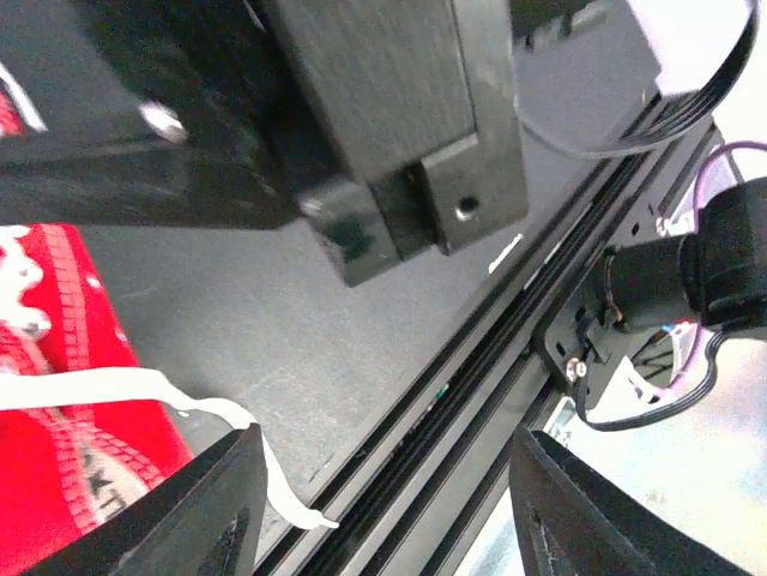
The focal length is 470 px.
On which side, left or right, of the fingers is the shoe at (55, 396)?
Left.

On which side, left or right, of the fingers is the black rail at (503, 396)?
Right.

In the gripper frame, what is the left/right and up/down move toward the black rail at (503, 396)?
Right 0.07m and down 0.11m.

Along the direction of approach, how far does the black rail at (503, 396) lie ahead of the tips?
0.17m.

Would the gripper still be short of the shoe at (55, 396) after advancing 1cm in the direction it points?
Yes.

